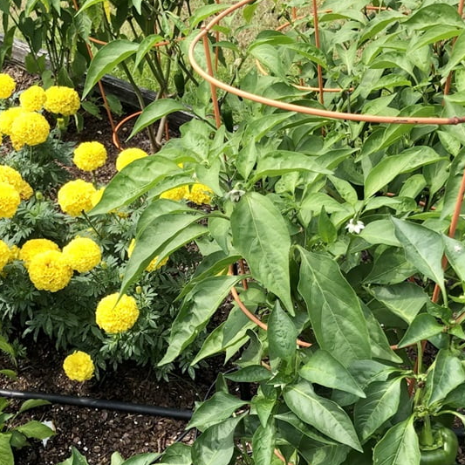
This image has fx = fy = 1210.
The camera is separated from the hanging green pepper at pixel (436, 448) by 1.23 meters.
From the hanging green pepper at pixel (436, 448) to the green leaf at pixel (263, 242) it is 0.27 meters.
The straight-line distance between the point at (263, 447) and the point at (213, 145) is 0.34 meters.
